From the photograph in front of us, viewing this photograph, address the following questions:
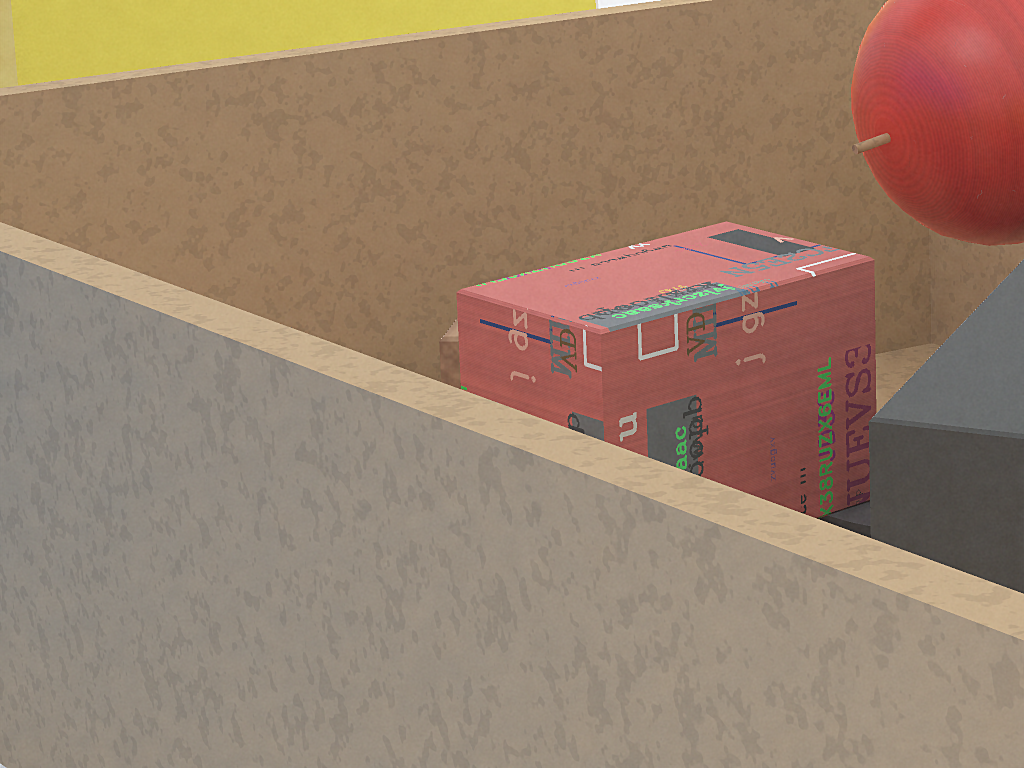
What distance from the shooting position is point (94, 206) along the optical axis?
96.4 cm

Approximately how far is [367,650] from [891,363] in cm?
49.8

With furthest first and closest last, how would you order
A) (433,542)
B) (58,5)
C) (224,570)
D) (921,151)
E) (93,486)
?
1. (58,5)
2. (921,151)
3. (93,486)
4. (224,570)
5. (433,542)

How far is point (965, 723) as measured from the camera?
472 millimetres

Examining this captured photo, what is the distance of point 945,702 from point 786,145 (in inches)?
24.18

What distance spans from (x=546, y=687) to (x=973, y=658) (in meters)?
0.116

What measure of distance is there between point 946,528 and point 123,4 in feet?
3.872

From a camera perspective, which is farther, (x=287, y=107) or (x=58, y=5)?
(x=58, y=5)

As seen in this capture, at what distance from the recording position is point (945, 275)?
3.638 ft

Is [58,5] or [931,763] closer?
[931,763]

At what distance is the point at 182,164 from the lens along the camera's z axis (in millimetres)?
975

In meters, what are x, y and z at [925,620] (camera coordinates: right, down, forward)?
(0.055, 0.032, 0.476)

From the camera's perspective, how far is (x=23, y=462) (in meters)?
0.749

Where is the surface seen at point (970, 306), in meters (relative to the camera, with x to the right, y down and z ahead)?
(0.141, -0.024, 1.100)

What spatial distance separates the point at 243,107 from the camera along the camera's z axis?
0.982 metres

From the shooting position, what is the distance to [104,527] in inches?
28.21

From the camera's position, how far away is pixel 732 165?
1.070 meters
